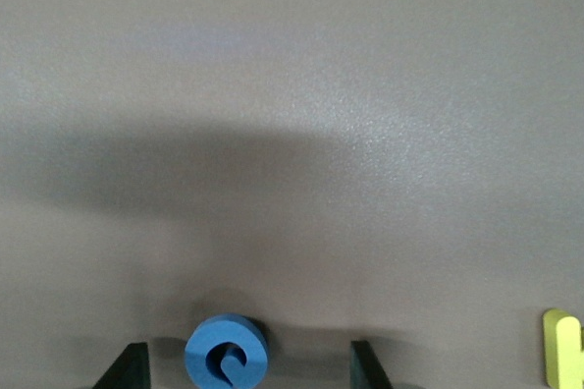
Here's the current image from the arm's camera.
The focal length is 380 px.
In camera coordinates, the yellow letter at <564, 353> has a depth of 141 mm.
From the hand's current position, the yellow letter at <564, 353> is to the right.
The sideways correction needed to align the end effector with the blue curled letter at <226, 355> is 8 mm to the left.
